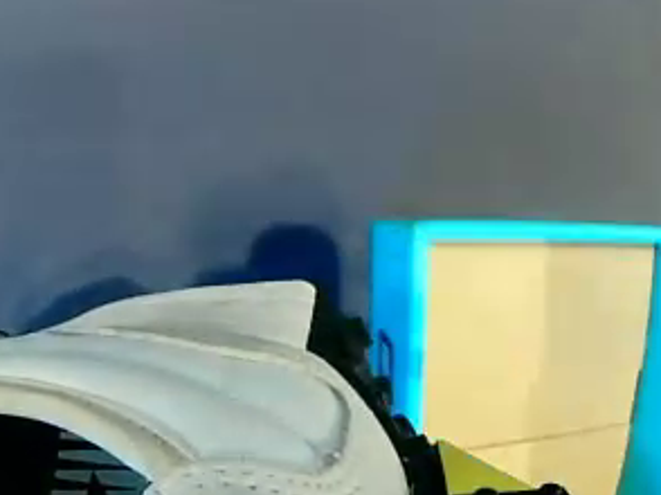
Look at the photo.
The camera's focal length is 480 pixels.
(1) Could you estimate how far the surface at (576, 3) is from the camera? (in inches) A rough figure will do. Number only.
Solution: 15
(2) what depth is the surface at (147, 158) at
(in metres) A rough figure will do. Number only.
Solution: 0.37
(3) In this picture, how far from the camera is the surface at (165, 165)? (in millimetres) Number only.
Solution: 369
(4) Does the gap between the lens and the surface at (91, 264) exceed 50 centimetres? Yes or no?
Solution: no
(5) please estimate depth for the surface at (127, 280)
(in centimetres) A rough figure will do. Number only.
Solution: 37
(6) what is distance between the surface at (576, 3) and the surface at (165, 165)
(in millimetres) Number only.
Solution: 413
